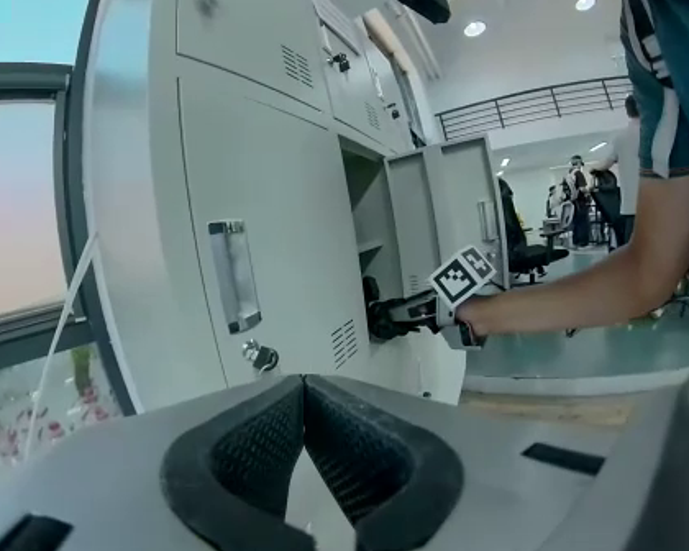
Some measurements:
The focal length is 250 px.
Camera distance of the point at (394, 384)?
25 inches
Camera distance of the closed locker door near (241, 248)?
9 inches
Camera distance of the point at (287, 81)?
11 inches
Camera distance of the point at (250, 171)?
9 inches
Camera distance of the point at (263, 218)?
10 inches
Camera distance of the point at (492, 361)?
59 inches
